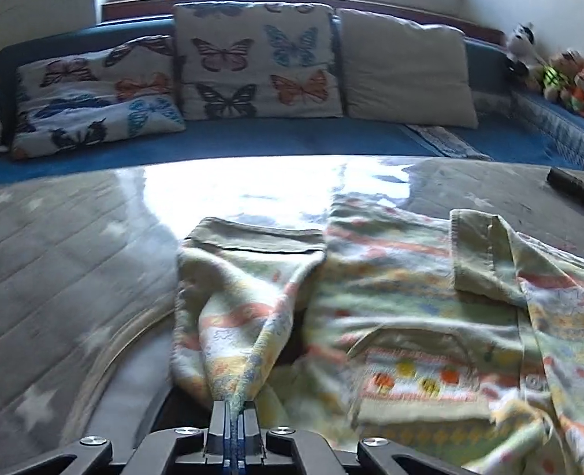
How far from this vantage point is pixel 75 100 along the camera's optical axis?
132.8 cm

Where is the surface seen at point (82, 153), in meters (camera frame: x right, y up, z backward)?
(-0.650, 0.288, -1.231)

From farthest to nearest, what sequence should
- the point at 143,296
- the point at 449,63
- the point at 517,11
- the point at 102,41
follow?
the point at 517,11, the point at 449,63, the point at 102,41, the point at 143,296

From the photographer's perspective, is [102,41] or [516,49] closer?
[102,41]

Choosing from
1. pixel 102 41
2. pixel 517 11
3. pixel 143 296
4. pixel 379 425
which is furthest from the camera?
pixel 517 11

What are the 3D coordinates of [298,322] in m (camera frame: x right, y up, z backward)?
(0.005, -0.051, -0.258)

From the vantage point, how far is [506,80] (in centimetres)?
183.8

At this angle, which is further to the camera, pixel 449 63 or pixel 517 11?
pixel 517 11

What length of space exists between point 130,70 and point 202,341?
58.52 inches

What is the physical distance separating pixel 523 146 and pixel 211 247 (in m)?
1.72

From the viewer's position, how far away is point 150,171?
1.363ft

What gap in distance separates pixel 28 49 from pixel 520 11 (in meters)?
2.39

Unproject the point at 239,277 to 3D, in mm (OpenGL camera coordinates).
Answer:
(-30, -23, -246)

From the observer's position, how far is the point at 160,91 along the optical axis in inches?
57.74

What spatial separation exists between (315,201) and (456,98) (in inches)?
63.23

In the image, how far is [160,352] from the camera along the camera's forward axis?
229mm

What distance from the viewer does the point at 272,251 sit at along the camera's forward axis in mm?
292

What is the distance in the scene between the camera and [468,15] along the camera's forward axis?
2306 millimetres

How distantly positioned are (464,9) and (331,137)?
1768 mm

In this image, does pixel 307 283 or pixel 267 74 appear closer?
pixel 307 283

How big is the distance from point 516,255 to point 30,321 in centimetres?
36.1

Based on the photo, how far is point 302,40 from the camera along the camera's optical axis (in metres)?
1.53

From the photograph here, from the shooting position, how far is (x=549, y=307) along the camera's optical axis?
27.3cm
